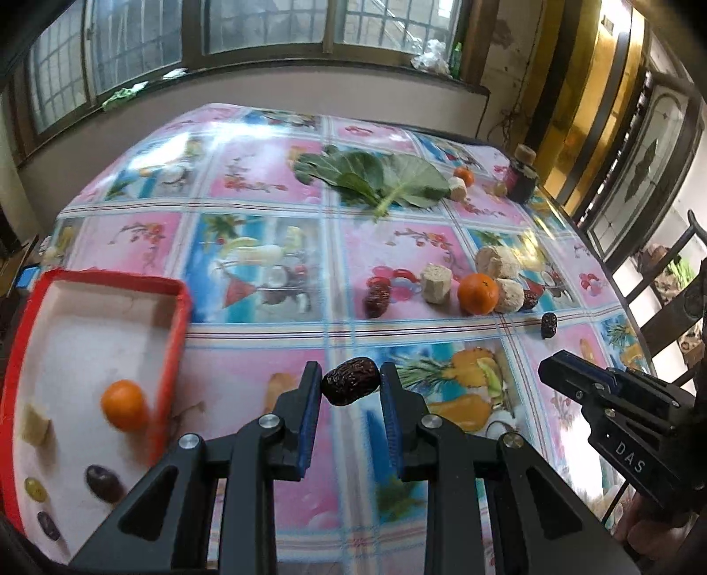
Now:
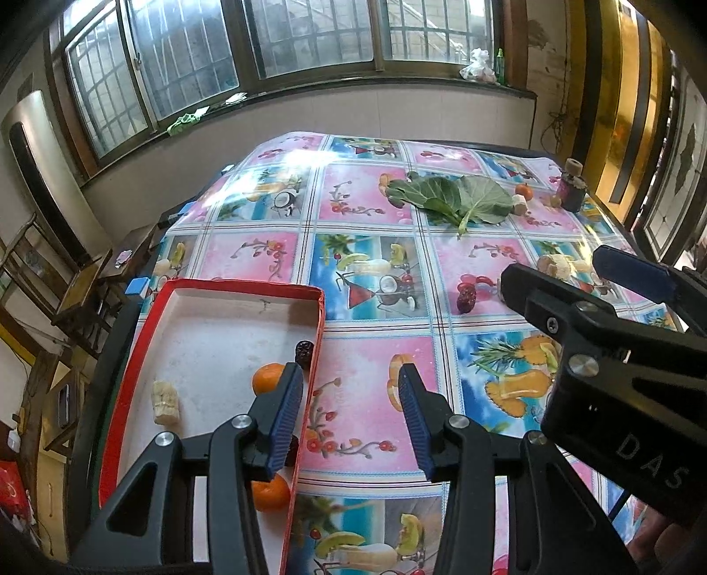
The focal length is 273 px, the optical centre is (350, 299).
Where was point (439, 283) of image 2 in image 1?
[343, 276]
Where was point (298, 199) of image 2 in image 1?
[191, 174]
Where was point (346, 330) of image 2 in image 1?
[215, 336]
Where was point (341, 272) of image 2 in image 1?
[221, 260]
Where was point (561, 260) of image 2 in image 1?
[506, 254]
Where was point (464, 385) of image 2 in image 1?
[369, 418]
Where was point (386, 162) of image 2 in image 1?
[302, 134]
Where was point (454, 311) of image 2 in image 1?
[359, 315]
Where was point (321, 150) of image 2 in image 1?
[231, 121]
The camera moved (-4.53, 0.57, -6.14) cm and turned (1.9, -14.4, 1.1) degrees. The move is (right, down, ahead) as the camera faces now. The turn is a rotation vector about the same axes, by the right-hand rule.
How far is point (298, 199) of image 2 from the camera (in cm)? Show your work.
Same point in image 1: (191, 174)
Lens distortion: too large to triangulate
Depth by eye ≈ 35.2 cm
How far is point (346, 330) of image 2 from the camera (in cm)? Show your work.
Same point in image 1: (215, 336)
Lens distortion: too large to triangulate
Depth by eye ≈ 25.7 cm
